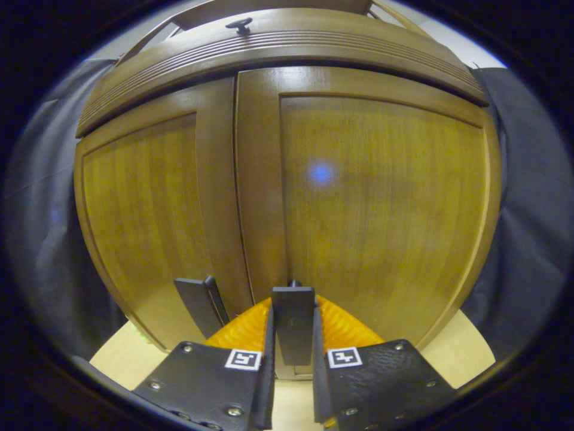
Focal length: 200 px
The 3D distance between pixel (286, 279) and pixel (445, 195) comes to 6.4 inches.
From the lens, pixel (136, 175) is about 5.2 inches away.
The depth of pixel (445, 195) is 5.0 inches.
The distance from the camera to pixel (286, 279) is 5.8 inches.
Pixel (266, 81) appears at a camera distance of 4.1 inches.
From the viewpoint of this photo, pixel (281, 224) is 5.3 inches away.
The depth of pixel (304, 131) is 4.7 inches.
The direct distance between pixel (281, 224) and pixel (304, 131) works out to 2.9 inches.
